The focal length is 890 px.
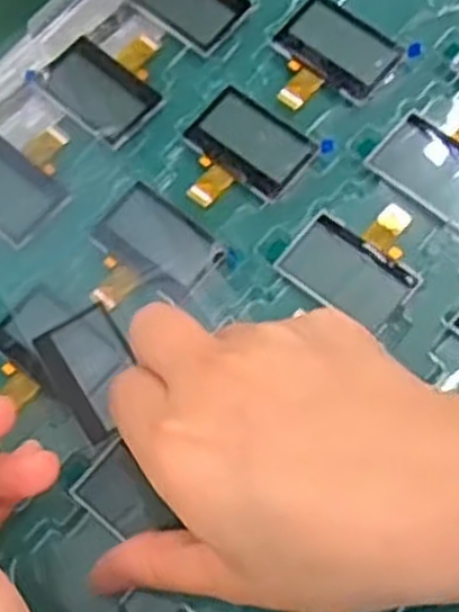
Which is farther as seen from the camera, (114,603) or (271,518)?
(114,603)

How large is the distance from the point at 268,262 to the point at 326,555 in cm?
13.3

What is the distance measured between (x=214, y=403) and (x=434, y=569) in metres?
0.071

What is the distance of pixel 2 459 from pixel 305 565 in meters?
0.092

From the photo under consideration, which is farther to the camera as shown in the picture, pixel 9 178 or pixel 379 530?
pixel 9 178

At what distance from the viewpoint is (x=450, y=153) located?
356mm

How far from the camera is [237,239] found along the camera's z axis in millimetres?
341

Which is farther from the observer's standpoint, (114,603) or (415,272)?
(415,272)

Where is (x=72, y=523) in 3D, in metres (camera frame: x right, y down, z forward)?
(-0.054, 0.075, 0.301)

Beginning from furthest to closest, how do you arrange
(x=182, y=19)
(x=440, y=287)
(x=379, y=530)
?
1. (x=182, y=19)
2. (x=440, y=287)
3. (x=379, y=530)

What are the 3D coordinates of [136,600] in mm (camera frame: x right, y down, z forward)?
(-31, 98, 292)

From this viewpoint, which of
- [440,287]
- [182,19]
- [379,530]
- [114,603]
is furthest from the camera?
[182,19]

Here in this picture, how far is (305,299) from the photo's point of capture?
0.335 metres

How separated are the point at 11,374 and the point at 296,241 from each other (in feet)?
0.385

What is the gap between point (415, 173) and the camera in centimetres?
35.4

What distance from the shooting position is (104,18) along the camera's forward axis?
37.6 centimetres

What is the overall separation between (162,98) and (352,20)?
85 mm

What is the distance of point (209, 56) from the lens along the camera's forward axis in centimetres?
37.1

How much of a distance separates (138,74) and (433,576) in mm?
231

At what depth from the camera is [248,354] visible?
251 mm

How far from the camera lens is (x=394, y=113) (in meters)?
0.363

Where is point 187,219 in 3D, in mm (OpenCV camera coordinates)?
(-16, -33, 344)

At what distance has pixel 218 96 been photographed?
14.33 inches
